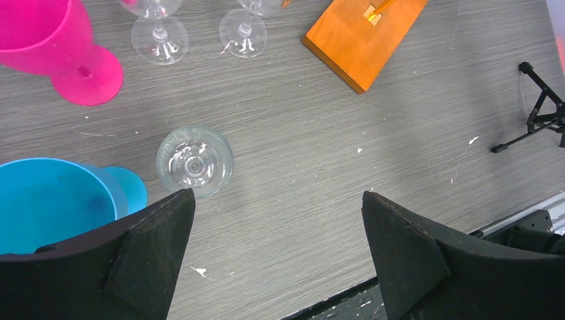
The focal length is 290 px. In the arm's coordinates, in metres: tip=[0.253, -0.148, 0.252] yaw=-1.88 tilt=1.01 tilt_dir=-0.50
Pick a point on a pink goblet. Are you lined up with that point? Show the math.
Pink goblet: pixel (48, 47)
Where the gripper would land if lowered straight down: (225, 194)
Gap right in the image ≈ -0.137 m
Gap up in the image ≈ 0.098 m
Image right, in the arm's axes = (cos(yaw), sin(yaw)) = (cos(-1.88), sin(-1.88)) = (-0.304, -0.953)
Image up, in the arm's axes = (-sin(yaw), cos(yaw)) = (0.953, -0.304)
Move = gap right × image right + gap up × image up = -0.137 × (-0.304, -0.953) + 0.098 × (0.953, -0.304) = (0.135, 0.101) m
Goal = tip + move = (0.253, -0.148) + (0.135, 0.101) = (0.388, -0.047) m
Length of the move = √(0.135² + 0.101²) = 0.169 m
Lined up (within 0.02 m)? 0.169 ≥ 0.02, so no
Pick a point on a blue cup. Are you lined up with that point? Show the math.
Blue cup: pixel (63, 197)
Where the gripper would land if lowered straight down: (225, 194)
Gap right in the image ≈ -0.151 m
Gap up in the image ≈ -0.002 m
Image right, in the arm's axes = (cos(yaw), sin(yaw)) = (cos(-1.88), sin(-1.88)) = (-0.304, -0.953)
Image up, in the arm's axes = (-sin(yaw), cos(yaw)) = (0.953, -0.304)
Move = gap right × image right + gap up × image up = -0.151 × (-0.304, -0.953) + (-0.002) × (0.953, -0.304) = (0.044, 0.145) m
Goal = tip + move = (0.253, -0.148) + (0.044, 0.145) = (0.297, -0.003) m
Length of the move = √(0.044² + 0.145²) = 0.152 m
Lined up (within 0.02 m)? 0.152 ≥ 0.02, so no
